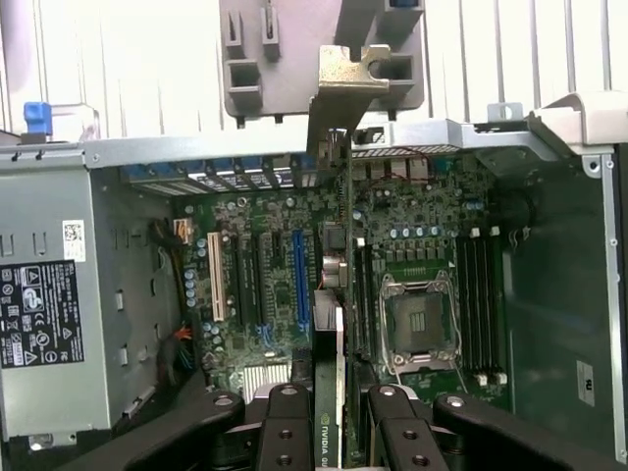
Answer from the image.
The distance from the camera to the spot at (397, 445) is 80 millimetres.
Going straight from the spot at (122, 361) to the spot at (146, 339) covers 44 millimetres.
Straight-line distance, the spot at (23, 271) to the spot at (301, 247): 224 millimetres.
Measured from the camera, the farther of the spot at (146, 339) and the spot at (122, 361) is the spot at (146, 339).
The distance between the lens and the spot at (301, 247) is 383 millimetres.
The distance from the camera to the spot at (294, 339) is 388 millimetres.
The spot at (23, 271) appears at a camera distance of 236 millimetres.
